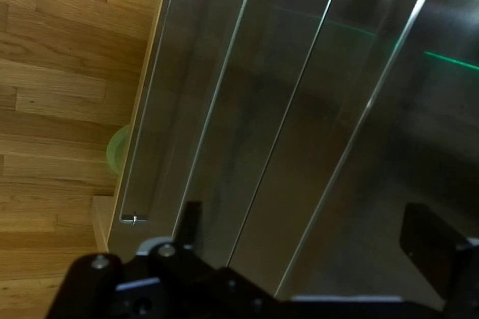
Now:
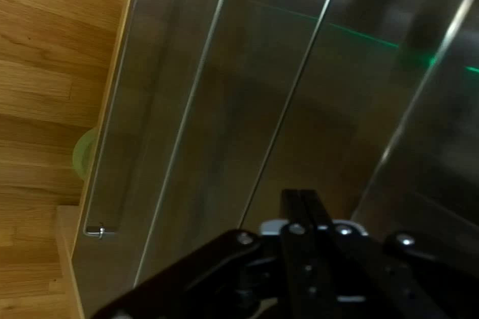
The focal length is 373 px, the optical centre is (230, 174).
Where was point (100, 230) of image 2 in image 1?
[133, 218]
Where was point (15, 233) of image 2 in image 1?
[57, 220]
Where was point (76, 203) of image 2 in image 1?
[111, 194]
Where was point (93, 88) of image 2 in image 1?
[124, 91]
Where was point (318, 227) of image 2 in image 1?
on the gripper
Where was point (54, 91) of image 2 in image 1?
[91, 94]
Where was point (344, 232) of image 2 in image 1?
on the gripper
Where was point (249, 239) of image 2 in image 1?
on the gripper
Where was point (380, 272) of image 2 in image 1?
on the gripper
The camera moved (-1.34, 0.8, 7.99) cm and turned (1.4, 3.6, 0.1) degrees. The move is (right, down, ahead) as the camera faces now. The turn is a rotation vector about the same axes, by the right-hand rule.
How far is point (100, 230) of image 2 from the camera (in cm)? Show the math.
In image 1: (133, 218)
Lens distortion: small
Corrected for the turn = (133, 218) rotated by (-1.4, -3.6, -0.1) degrees = (107, 228)
Parallax in x = 107 − 100 = 7 px, too small to triangulate
Estimated depth ≈ 59.6 cm
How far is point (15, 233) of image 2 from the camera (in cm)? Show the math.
In image 1: (57, 220)
Lens distortion: small
Corrected for the turn = (57, 220) rotated by (-1.4, -3.6, -0.1) degrees = (27, 231)
Parallax in x = 27 − 15 = 12 px
Pixels from centre = 27 − 230 = -203 px
Depth = (focal length × move right − pixels from centre × move ahead) / parallax = (373 × (-1.34) − (-203) × 7.99) / 12 = (-499.82 − (-1621.97)) / 12 = 1122.15 / 12 = 93.5 cm
